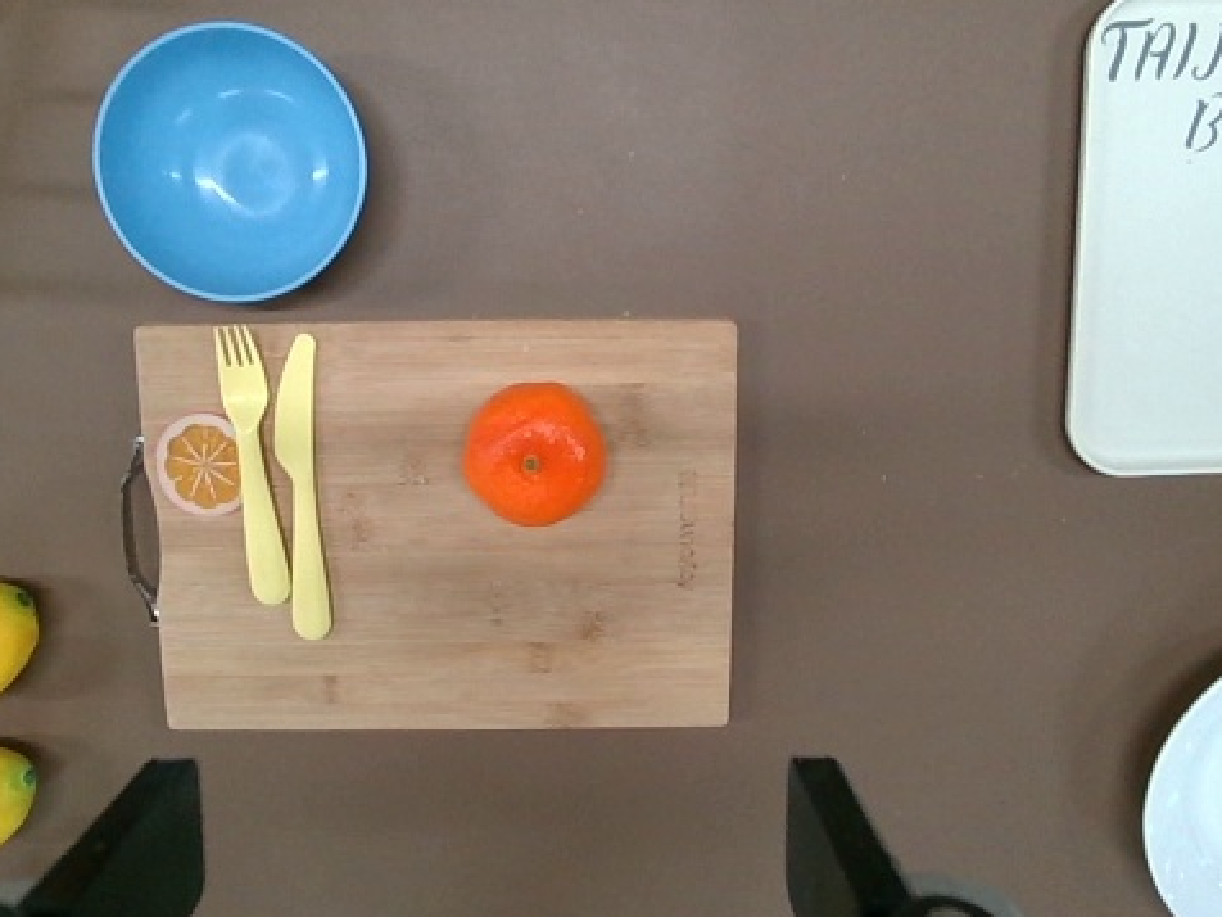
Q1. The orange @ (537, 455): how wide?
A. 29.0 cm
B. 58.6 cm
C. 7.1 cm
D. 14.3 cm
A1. C. 7.1 cm

